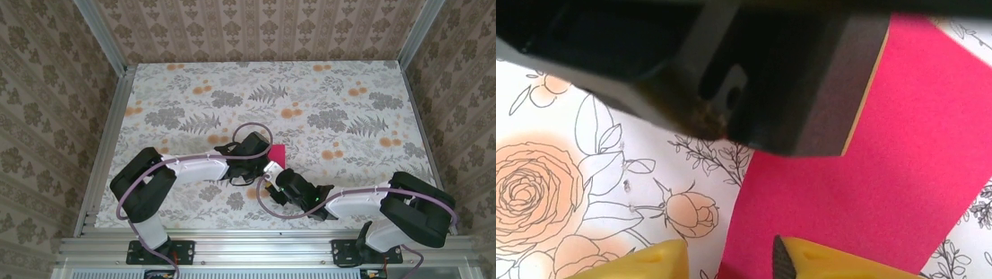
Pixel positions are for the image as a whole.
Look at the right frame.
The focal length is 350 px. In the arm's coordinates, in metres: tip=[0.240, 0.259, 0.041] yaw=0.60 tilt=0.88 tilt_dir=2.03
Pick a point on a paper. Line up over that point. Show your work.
Paper: at (906, 165)
Spot straight below the gripper: (718, 259)
Gap right in the picture ≈ 0.076 m
Gap up in the picture ≈ 0.034 m
Picture right, in the arm's axes = (cos(yaw), sin(yaw)) = (cos(0.60), sin(0.60)) = (0.825, 0.565)
Picture up, in the arm's axes = (-sin(yaw), cos(yaw)) = (-0.565, 0.825)
Move = gap right * picture right + gap up * picture up = 0.076 * (0.825, 0.565) + 0.034 * (-0.565, 0.825) = (0.043, 0.071) m
Target = tip + move = (0.240, 0.259) + (0.043, 0.071) = (0.283, 0.330) m
Length of the move = sqrt(0.043^2 + 0.071^2) = 0.083 m
Lined up before the move (within 0.02 m)? 0.083 >= 0.02, so no
